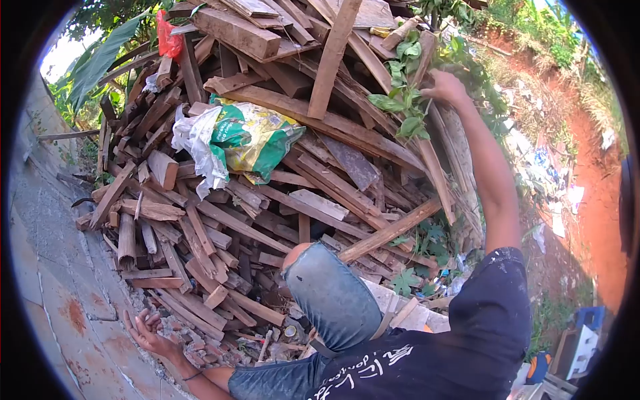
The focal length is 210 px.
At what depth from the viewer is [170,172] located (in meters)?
0.578

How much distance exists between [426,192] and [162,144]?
160.2 centimetres

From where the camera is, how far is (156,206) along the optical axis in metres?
0.722

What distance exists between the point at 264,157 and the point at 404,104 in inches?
18.24

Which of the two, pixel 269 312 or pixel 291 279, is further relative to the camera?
pixel 269 312

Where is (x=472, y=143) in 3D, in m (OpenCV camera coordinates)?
(0.283, -0.118, 0.298)

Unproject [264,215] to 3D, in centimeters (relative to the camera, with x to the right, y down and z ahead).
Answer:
(-35.3, 6.1, 119.4)

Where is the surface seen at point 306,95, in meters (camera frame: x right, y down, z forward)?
(-0.064, -0.417, 0.696)

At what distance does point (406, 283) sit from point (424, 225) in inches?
12.45

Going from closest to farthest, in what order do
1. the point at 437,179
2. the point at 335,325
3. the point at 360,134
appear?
the point at 335,325
the point at 437,179
the point at 360,134

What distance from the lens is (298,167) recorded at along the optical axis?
0.835 meters

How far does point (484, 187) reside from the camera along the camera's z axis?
0.278m

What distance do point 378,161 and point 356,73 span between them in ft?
1.411

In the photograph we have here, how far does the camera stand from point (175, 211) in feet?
2.374

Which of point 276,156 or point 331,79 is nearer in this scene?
point 331,79

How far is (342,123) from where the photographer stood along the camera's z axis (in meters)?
0.724

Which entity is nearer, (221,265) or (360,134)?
(360,134)

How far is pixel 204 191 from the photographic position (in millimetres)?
636

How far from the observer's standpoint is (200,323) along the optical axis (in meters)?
0.721

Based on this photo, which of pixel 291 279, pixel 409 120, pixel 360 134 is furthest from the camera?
pixel 360 134

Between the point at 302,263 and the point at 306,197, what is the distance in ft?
1.919

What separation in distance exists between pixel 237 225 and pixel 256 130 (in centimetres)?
45.3

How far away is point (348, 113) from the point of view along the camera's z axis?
2.655 feet
